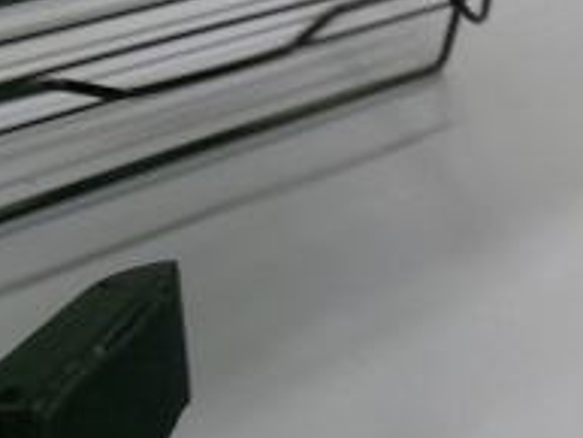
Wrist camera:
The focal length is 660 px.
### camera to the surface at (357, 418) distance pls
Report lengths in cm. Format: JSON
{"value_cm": 17.2}

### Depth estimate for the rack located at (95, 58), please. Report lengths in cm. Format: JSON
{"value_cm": 25.7}

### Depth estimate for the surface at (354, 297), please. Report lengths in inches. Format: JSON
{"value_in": 7.7}

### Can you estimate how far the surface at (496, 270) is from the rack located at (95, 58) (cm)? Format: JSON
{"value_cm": 16.5}

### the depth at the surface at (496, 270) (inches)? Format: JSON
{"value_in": 7.9}

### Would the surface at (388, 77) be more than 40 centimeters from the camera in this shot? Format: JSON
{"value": false}

